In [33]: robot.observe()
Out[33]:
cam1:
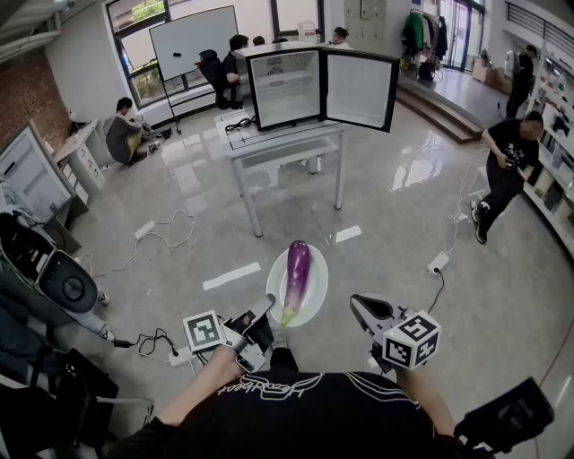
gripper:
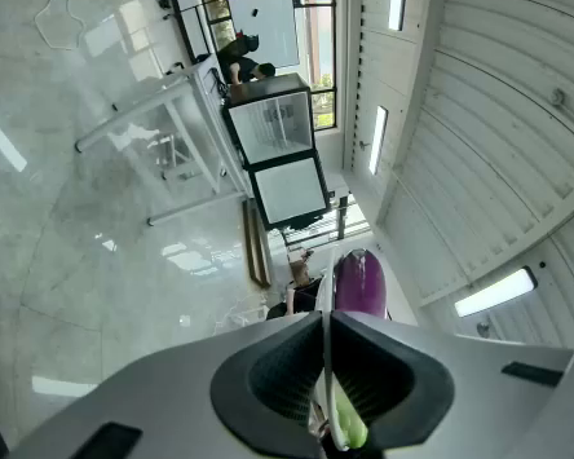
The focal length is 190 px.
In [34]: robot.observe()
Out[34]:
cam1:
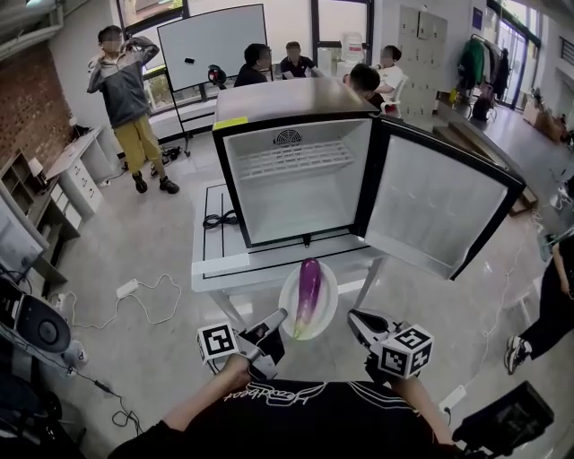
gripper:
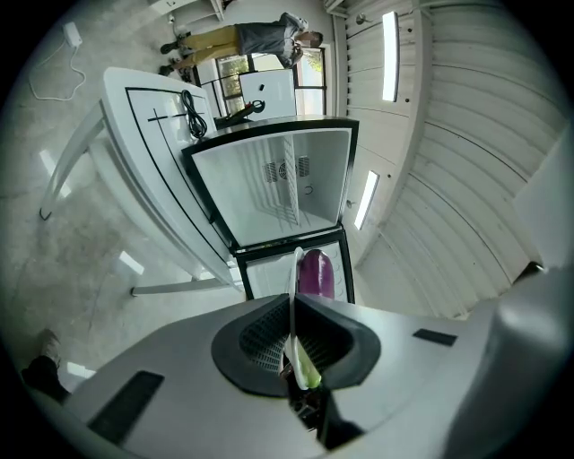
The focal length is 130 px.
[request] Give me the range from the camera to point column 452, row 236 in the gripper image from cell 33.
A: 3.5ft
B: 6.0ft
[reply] B
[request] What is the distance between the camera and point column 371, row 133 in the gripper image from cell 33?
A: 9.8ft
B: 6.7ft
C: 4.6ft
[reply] A
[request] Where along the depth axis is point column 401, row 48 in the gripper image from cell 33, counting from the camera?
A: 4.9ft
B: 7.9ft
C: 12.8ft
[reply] A
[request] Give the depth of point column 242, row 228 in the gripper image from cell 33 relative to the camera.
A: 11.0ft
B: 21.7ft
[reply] A
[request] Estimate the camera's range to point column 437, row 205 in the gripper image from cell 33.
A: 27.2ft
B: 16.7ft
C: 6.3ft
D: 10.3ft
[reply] C
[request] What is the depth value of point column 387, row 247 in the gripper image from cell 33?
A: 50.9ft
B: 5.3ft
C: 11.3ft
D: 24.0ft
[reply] C
